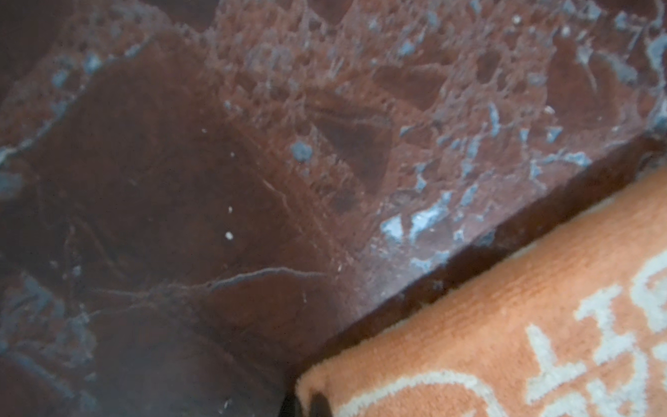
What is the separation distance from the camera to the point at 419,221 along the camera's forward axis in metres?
0.091

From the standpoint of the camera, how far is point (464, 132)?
88mm

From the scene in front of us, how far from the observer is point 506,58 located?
0.087 metres

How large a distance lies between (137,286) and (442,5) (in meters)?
0.098

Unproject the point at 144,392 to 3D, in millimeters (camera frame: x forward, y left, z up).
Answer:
(89, 53, -48)

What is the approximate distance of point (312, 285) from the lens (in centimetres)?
9.0

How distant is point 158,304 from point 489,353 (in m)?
0.089

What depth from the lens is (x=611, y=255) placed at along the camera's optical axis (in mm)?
93

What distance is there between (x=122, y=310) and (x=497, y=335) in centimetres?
10.0

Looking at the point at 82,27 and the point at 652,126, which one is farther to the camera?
the point at 652,126

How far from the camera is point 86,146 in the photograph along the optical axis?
0.077 metres

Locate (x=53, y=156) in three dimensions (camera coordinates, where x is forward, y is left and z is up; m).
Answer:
(0.076, 0.066, 0.011)

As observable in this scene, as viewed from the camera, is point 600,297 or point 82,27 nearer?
point 82,27

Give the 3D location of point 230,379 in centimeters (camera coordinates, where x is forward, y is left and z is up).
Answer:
(9.1, 2.9, -4.5)

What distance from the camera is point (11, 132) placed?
0.074 metres

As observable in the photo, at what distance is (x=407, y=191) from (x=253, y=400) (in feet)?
0.227

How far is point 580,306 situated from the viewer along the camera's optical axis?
0.309 ft

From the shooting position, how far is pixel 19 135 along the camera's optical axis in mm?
75

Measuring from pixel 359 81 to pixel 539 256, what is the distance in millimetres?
64

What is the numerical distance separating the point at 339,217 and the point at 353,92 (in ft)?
0.094
